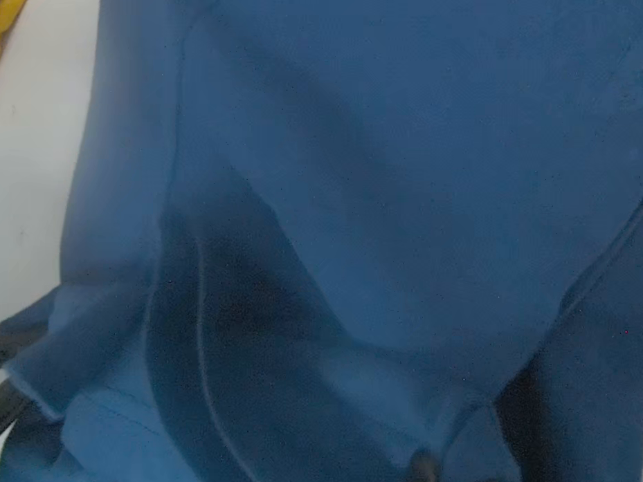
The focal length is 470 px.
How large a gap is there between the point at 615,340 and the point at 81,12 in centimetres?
28.7

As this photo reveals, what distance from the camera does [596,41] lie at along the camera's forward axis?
11.4 cm

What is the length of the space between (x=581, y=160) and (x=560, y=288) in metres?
0.033

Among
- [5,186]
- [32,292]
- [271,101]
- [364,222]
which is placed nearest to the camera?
[364,222]

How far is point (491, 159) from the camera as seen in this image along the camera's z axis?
128 millimetres

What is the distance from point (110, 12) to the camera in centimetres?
23.9

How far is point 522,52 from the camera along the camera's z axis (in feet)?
0.411

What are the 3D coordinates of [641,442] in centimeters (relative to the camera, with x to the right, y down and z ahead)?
(7.6, 4.5, 10.3)

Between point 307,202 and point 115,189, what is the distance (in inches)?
3.80

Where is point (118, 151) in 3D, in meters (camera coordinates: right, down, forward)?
(-0.084, -0.037, 0.212)

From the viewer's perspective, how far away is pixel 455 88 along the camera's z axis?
0.446 ft

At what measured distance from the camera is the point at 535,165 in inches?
4.77

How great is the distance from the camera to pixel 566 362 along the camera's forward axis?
11.2cm

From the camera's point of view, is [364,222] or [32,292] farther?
[32,292]

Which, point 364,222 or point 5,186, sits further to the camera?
point 5,186

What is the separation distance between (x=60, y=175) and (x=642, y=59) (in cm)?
24.8

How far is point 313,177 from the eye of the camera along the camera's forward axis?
153mm

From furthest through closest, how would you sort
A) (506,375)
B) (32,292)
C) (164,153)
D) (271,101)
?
(32,292), (164,153), (271,101), (506,375)

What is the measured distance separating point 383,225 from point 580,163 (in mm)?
58

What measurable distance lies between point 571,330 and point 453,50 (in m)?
0.085

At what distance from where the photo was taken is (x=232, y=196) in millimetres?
170

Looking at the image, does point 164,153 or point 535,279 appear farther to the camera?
point 164,153

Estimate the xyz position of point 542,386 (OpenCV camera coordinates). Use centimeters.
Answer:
(5.7, 3.4, 11.3)
